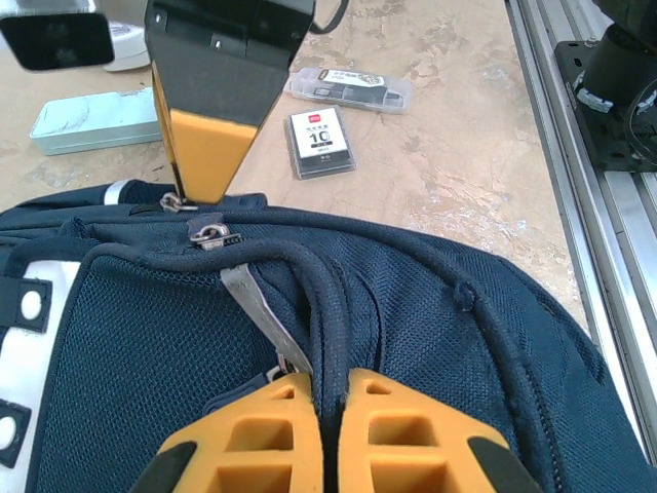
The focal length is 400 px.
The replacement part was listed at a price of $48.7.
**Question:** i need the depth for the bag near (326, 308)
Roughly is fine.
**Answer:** 8 cm

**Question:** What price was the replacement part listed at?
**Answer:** The replacement part was listed at $48.7.

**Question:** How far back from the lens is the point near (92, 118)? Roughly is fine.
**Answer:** 42 cm

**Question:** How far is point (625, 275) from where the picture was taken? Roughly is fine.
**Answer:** 30 cm

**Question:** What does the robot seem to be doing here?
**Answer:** Handling or opening a bag

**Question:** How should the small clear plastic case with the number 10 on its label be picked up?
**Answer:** Grip it gently by its opposite edges so the plastic doesn't crack or pop open.

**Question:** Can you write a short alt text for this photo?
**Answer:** Orange and black robot grippers work on a navy fabric bag lying on a beige tabletop.

